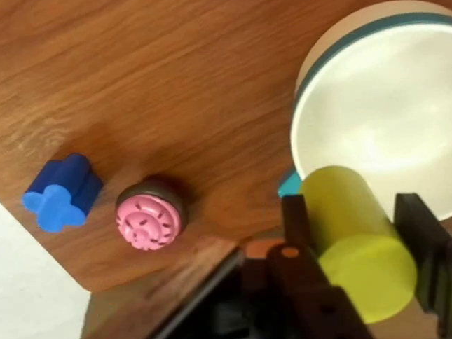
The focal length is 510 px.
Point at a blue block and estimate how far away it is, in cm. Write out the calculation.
Position in the image: (64, 189)
Edges: (40, 227), (88, 161)
Apparent span = √((88 − 40)² + (227 − 161)²) = 82 px
True span ≈ 5.5 cm
Depth = focal length × true span / apparent span = 510 × 5.5 / 82 = 34.2 cm
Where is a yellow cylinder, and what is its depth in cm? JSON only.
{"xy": [366, 260], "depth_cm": 13.0}
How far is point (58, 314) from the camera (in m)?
1.59
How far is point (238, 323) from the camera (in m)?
0.10
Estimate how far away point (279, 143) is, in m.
0.35
